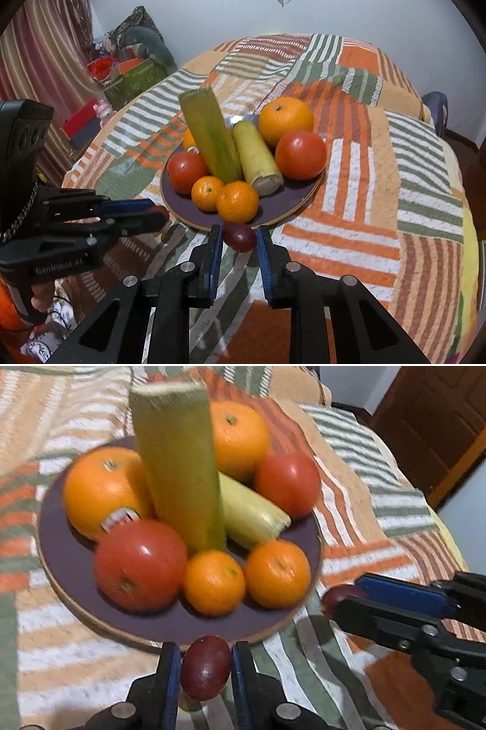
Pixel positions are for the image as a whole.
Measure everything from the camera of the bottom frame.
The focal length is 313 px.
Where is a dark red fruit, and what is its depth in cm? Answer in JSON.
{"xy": [206, 673], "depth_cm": 11.3}
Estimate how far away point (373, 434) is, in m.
0.404
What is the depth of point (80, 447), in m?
0.221
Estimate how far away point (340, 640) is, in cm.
18.4
